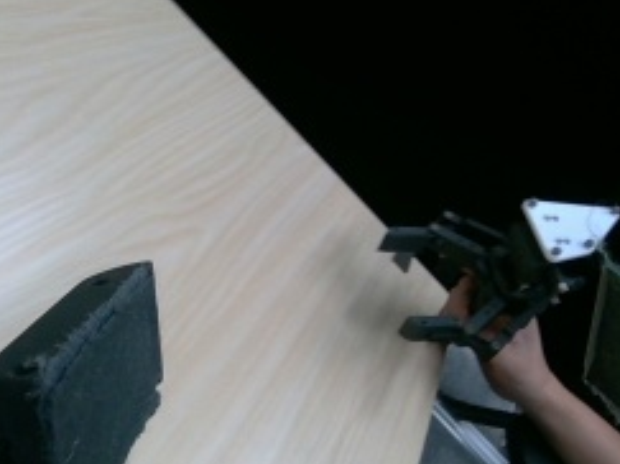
**Question:** Range to the spot at pixel x=131, y=44?
[A] 286 mm [B] 481 mm
**Answer:** B

**Question:** What's the depth to the spot at pixel x=218, y=251?
[A] 401 mm [B] 590 mm
**Answer:** A

**Question:** what depth is the spot at pixel x=440, y=251 at
[A] 447 mm [B] 855 mm [C] 1636 mm
**Answer:** A

**Question:** How far off is the spot at pixel x=243, y=93 from whoever took this picture?
[A] 273 mm [B] 559 mm
**Answer:** B

